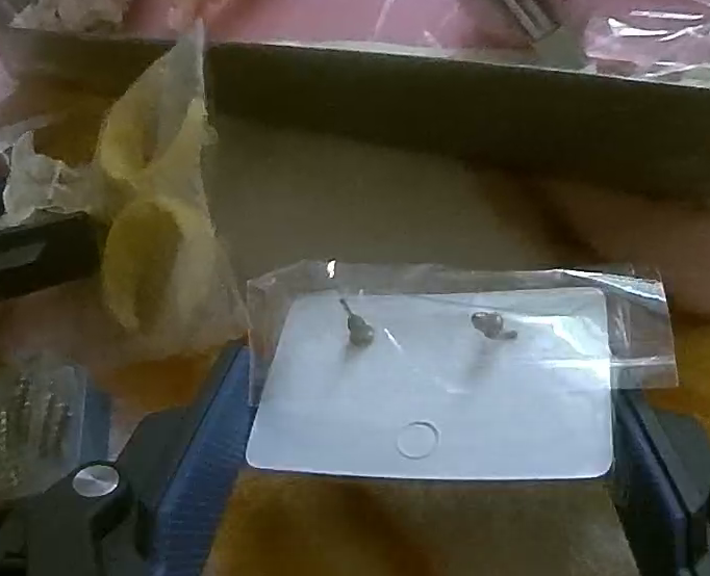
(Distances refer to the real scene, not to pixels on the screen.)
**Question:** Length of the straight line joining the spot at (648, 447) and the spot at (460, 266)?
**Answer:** 3.1 in

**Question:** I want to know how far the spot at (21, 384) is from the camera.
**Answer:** 5.7 in

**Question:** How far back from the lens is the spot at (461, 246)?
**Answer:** 6.1 in

